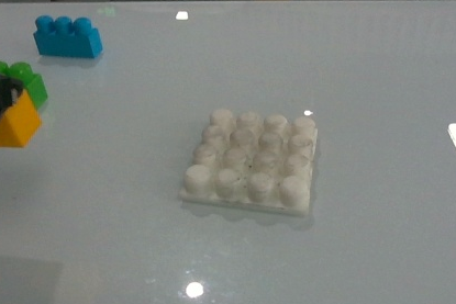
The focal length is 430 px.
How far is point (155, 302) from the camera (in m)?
0.343
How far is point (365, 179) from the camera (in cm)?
48.8
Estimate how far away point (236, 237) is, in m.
0.394
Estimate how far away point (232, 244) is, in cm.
39.0
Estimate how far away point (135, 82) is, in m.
0.657
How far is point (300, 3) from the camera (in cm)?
93.3
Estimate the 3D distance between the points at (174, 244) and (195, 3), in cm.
69.8
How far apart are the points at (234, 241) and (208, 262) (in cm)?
3.0
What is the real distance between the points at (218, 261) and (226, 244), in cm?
1.8
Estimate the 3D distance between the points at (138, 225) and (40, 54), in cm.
37.4
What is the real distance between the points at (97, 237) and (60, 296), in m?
0.063
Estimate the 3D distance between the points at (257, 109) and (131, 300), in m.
0.294
